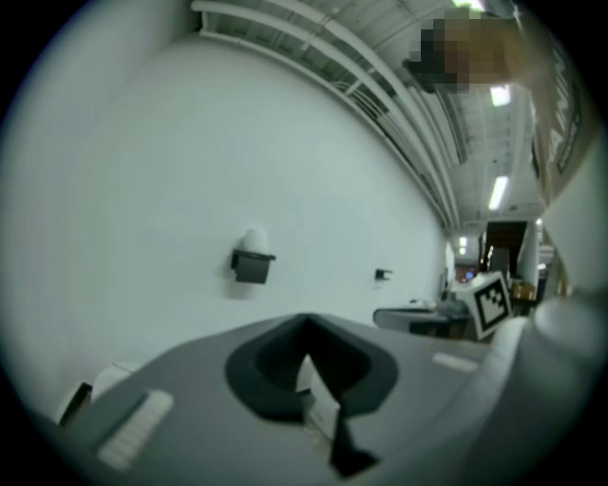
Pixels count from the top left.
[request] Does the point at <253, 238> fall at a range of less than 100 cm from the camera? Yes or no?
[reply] yes
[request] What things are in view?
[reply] A pale wall with dark wall-mounted fixtures, ceiling pipes and lights, a black-and-white marker, a person, and part of a grey gripper.
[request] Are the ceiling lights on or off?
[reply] They are on.
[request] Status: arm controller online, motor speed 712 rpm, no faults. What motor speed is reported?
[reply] 712 rpm
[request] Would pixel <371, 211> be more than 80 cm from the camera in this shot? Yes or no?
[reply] yes
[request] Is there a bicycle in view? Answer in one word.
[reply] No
